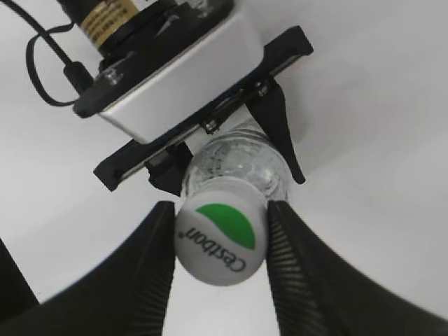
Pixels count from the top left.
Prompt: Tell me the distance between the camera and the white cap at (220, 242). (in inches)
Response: 4.4

